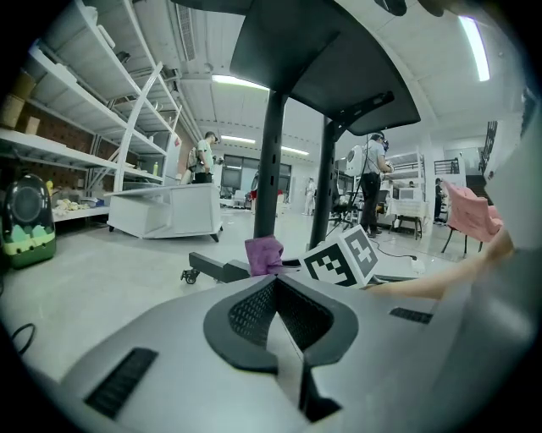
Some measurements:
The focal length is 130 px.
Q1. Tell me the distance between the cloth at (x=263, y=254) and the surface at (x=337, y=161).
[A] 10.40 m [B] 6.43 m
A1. B

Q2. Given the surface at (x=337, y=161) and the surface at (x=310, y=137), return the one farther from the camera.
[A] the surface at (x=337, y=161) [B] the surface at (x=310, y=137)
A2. A

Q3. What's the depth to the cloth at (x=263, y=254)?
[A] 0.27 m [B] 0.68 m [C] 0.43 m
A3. A

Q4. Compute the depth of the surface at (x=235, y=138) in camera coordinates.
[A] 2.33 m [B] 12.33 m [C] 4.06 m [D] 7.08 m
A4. C

